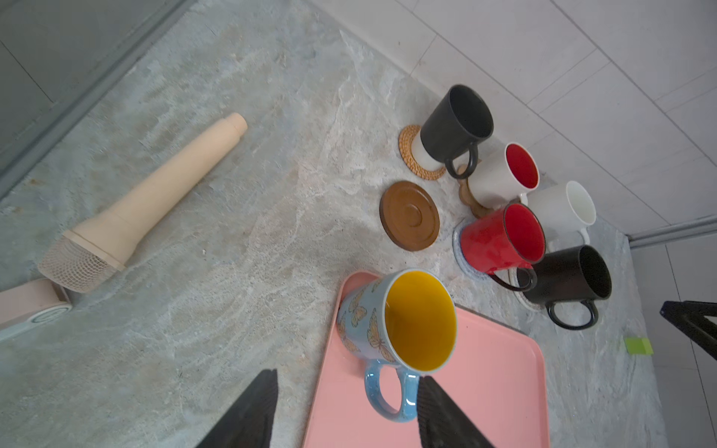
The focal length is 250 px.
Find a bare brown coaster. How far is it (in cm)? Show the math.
Position in the image: (410, 215)
Edges: (393, 183), (425, 248)
Size in the image = sqrt((425 - 393)^2 + (248 - 183)^2) = 72 px
Physical size: about 11.1 cm
Depth = focal length * physical size / size in the image = 250 * 11.1 / 72 = 38.5 cm
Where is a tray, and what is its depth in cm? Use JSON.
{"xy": [484, 387], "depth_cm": 37.7}
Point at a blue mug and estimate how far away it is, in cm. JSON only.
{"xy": [396, 322], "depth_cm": 31.8}
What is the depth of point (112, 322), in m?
0.236
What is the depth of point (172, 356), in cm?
24.7
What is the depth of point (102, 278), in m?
0.220
